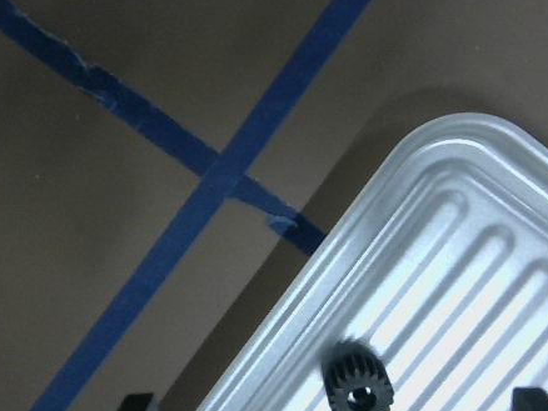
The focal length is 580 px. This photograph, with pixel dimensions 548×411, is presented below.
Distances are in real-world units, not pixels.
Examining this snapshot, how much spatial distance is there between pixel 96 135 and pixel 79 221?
2.9 centimetres

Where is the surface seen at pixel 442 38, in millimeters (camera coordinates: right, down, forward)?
(52, -52, 177)

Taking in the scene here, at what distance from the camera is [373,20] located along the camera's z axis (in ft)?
0.58

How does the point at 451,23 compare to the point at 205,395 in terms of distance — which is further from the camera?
the point at 205,395

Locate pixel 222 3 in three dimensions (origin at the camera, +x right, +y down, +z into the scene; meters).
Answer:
(-0.016, -0.061, 0.175)

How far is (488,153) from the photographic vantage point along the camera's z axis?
0.597 feet

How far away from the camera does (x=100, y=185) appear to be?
186mm

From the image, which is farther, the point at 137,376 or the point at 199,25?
the point at 137,376

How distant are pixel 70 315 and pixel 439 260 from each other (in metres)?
0.12

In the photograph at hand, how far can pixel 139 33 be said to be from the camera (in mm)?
177

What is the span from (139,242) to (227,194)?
0.03 m

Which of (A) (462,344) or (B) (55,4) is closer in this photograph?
(B) (55,4)

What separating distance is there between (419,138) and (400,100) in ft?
0.04

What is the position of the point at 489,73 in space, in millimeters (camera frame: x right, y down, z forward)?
(67, -41, 179)

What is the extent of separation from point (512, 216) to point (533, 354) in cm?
4.9

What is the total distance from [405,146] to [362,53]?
32mm

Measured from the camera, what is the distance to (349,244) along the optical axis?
188mm

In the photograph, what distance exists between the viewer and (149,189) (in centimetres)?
18.6

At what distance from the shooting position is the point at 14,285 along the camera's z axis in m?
0.19

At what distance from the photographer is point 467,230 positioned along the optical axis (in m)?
0.19

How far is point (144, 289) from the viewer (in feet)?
0.63
